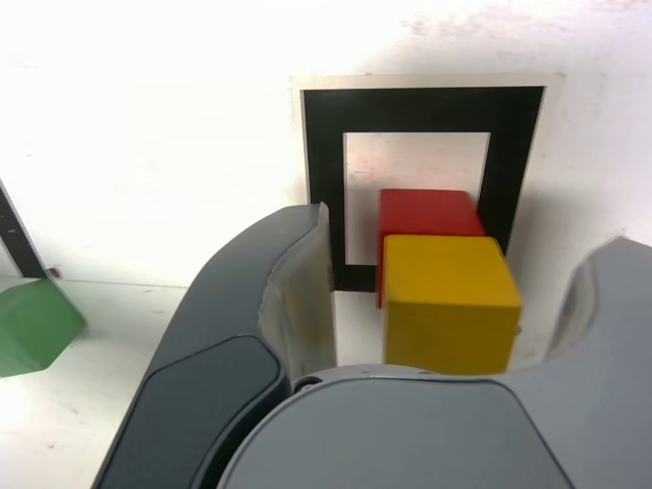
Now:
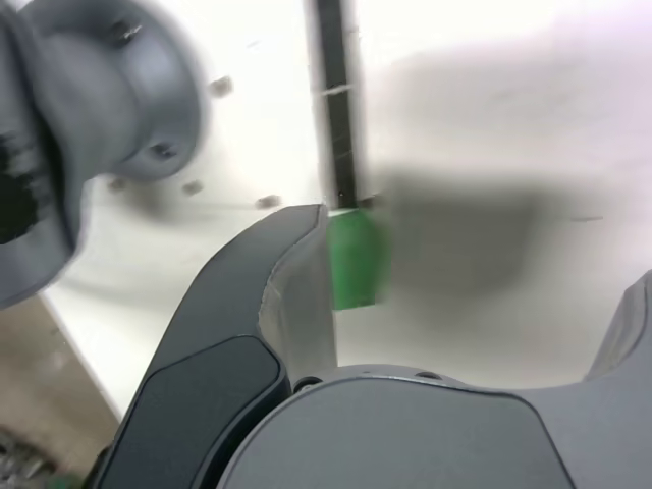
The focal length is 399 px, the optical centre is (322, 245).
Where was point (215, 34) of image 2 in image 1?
out of view
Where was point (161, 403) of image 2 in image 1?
on the gripper
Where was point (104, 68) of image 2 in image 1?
out of view
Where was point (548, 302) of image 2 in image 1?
hidden
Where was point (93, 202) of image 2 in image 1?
out of view
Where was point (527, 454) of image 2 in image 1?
on the gripper
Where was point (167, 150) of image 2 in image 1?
out of view
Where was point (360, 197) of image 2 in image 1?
[43, 267]
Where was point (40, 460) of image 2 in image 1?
out of view
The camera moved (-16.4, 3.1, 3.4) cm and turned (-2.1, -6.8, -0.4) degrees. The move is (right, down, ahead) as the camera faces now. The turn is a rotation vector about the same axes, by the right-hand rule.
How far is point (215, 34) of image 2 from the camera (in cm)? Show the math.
Match in image 1: out of view, so can't triangulate
Depth: about 19.7 cm
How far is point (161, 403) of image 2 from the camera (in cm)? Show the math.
Match in image 1: it moves with the camera, so can't triangulate
Depth: about 6.5 cm
